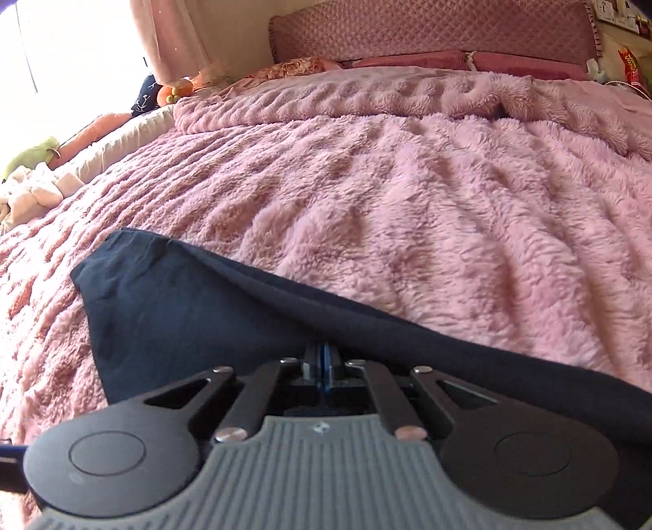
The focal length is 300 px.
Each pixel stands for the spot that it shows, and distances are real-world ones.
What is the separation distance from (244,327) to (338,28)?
195.5cm

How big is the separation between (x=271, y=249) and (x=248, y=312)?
0.083m

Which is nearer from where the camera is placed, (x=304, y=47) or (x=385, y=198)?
(x=385, y=198)

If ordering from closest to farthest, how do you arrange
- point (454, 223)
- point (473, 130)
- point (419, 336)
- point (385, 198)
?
point (419, 336) → point (454, 223) → point (385, 198) → point (473, 130)

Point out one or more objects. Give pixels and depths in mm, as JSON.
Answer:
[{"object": "quilted pink headboard", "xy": [428, 32], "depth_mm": 1171}, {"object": "pants", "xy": [183, 309], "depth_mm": 234}]

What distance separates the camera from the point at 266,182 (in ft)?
1.215

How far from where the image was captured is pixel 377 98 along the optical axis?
20.80 inches

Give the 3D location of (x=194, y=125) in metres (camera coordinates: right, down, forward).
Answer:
(-0.465, -0.543, 0.954)

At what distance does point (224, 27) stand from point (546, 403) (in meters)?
2.059

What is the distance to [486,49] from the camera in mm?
1060

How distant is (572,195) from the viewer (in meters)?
0.214

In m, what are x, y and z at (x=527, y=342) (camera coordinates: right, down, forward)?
(0.111, 0.037, 0.134)

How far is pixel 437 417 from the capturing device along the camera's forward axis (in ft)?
0.212

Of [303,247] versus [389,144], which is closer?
[303,247]

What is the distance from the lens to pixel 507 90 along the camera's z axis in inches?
14.73

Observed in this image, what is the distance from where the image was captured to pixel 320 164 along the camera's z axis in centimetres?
37.9

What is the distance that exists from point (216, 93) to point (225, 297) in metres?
1.484

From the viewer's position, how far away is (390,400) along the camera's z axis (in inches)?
2.72
